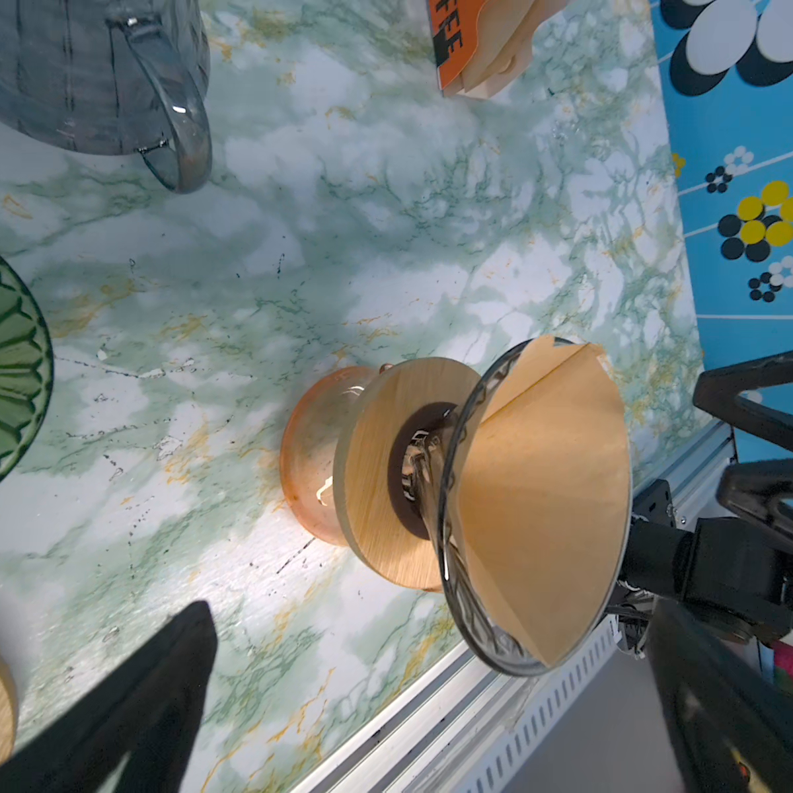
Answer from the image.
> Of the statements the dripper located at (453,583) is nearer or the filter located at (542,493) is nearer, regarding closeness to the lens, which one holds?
The dripper is nearer.
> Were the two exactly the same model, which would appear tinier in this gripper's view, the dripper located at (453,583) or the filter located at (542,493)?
The filter.
